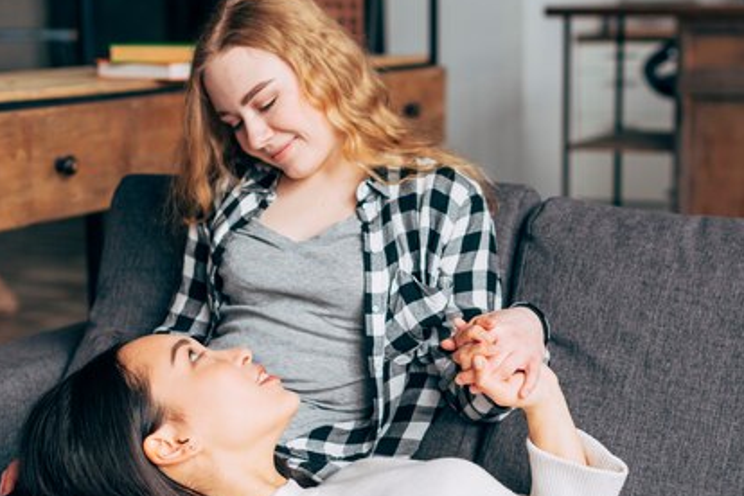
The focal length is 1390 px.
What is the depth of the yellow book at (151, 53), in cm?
278.3
